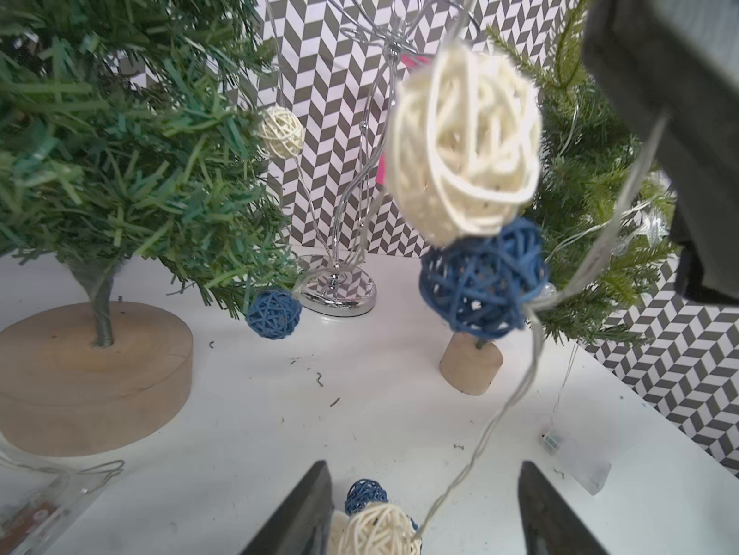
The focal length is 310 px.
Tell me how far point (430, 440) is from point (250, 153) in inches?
11.91

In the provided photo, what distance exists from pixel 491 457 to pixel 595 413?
25.4 centimetres

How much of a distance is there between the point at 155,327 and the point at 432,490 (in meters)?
0.28

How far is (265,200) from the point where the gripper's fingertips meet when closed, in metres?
0.15

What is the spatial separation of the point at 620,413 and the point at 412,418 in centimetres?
39.3

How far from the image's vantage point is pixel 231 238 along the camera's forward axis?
0.572 ft

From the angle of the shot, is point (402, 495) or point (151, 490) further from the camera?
point (402, 495)

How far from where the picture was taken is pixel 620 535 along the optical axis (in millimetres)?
296

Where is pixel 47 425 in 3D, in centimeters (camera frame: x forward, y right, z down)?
(22.7, -21.5, 9.3)

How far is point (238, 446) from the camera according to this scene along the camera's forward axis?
0.27 m

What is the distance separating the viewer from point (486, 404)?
0.40 metres

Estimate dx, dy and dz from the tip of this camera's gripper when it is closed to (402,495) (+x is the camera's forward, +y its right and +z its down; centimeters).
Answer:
(17.7, 2.2, 12.9)

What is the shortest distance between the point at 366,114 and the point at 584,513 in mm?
613

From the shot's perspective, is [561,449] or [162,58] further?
[561,449]

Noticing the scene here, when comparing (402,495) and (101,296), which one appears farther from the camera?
(402,495)

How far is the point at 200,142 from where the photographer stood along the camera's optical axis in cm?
14.9

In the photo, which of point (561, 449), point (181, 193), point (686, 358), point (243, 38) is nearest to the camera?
point (181, 193)

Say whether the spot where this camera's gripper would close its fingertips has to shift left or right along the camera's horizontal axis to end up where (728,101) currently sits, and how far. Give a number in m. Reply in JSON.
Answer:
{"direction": "right", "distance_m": 0.047}

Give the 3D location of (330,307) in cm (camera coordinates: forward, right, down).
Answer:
(45.5, -5.3, 4.2)

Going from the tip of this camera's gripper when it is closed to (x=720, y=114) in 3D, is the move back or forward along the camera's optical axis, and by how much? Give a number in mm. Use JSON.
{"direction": "back", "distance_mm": 49}

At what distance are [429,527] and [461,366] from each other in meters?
0.18

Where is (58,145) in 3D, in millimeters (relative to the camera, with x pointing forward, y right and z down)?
(131, -117, -47)

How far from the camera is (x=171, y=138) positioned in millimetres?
150

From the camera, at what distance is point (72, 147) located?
13.9cm

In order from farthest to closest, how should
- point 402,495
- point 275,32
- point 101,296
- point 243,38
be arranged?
point 275,32, point 402,495, point 101,296, point 243,38

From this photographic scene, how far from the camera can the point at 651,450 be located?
42.1cm

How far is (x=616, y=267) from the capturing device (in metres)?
0.26
